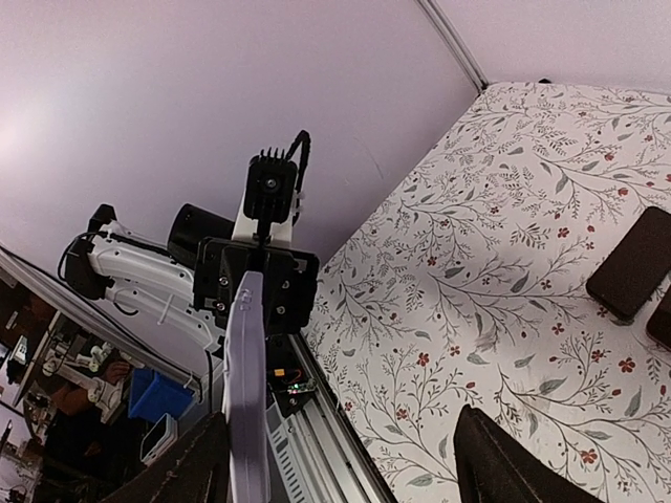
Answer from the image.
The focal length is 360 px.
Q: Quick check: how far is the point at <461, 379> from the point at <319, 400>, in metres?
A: Close to 0.231 m.
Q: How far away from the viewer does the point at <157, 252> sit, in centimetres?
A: It's about 40.3 cm away.
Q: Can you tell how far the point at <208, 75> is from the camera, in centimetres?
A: 58.8 cm from the camera.
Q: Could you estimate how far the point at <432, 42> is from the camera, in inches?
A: It's roughly 28.5 in from the lens.
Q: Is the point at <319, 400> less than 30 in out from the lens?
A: yep
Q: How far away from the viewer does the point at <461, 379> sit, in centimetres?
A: Roughly 38.6 cm from the viewpoint.
